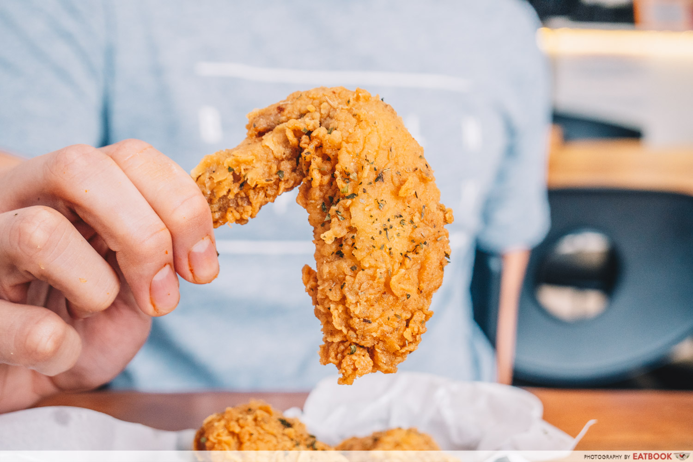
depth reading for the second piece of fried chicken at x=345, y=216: 20 centimetres
